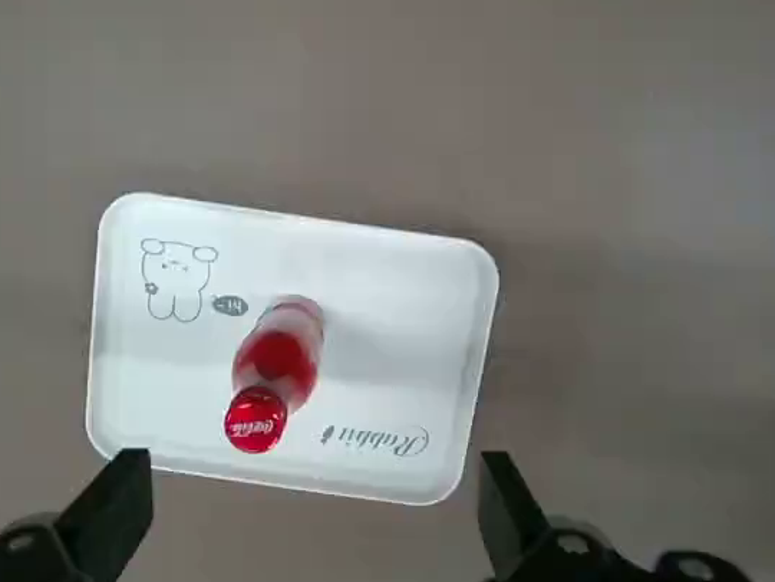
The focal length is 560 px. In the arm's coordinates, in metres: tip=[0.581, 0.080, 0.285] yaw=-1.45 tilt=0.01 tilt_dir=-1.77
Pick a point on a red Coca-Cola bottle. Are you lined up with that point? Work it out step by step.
Red Coca-Cola bottle: pixel (274, 377)
Where the gripper would land: (339, 295)
Offset right in the picture ≈ -0.030 m
Offset up in the picture ≈ -0.018 m
Picture right, in the arm's axes = (cos(yaw), sin(yaw)) = (cos(-1.45), sin(-1.45)) = (0.121, -0.993)
Picture up, in the arm's axes = (-sin(yaw), cos(yaw)) = (0.993, 0.121)
Move = offset right × picture right + offset up × picture up = -0.030 × (0.121, -0.993) + (-0.018) × (0.993, 0.121) = (-0.022, 0.028) m
Goal = tip + move = (0.581, 0.080) + (-0.022, 0.028) = (0.559, 0.108) m
Length of the move = √((-0.022)² + 0.028²) = 0.036 m
Lined up (within 0.02 m)? 0.036 ≥ 0.02, so no
